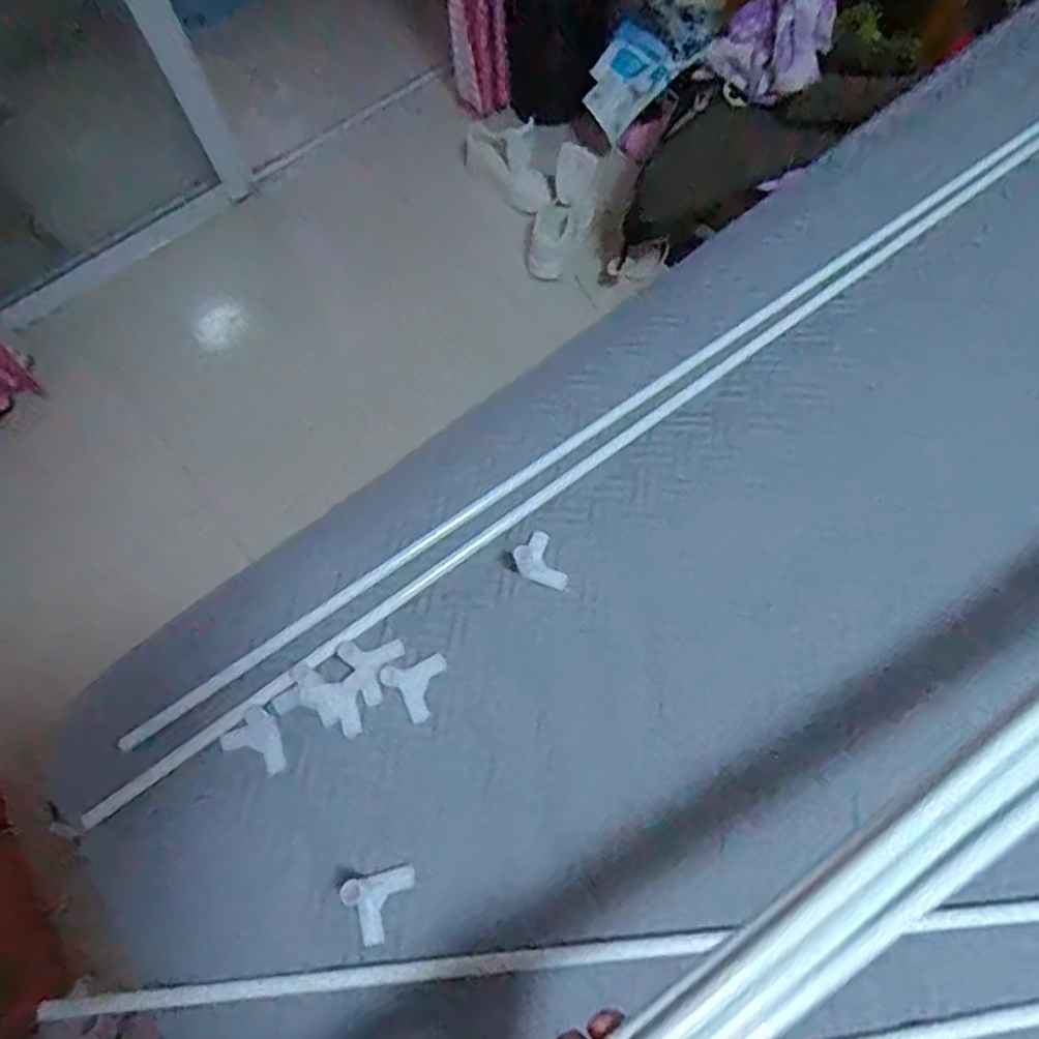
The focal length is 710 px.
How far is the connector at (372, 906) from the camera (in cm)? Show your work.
Edges: (376, 872), (376, 946)
True size ≈ 6.5 cm
Apparent size = 946 − 872 = 74 px
Depth = focal length × true size / apparent size = 710 × 6.5 / 74 = 62.4 cm
